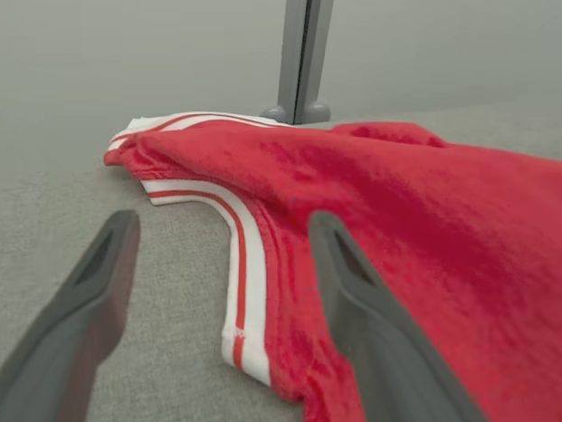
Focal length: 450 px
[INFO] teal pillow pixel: Not found
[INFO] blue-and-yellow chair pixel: Not in this picture
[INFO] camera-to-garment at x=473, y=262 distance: 0.174 m
